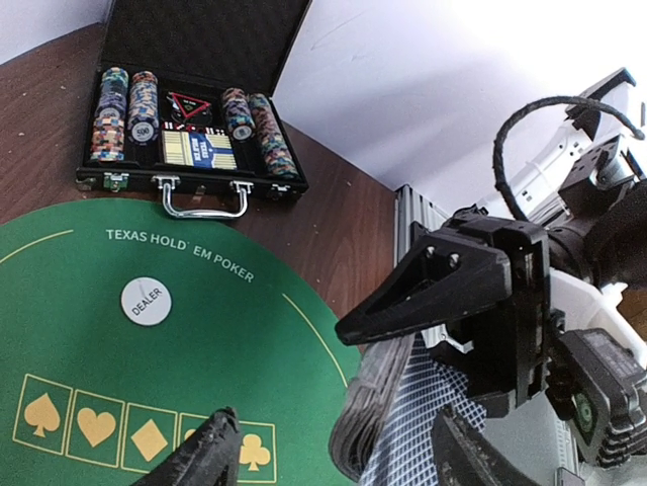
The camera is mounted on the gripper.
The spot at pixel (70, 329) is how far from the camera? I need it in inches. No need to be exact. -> 9 in
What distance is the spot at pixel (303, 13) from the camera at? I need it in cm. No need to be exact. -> 46 cm
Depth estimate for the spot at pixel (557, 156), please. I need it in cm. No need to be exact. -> 38 cm
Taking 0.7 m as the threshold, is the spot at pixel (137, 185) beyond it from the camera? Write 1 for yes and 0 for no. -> 0
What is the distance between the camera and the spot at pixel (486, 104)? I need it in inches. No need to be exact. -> 22 in
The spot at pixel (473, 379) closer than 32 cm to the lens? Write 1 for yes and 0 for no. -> 1
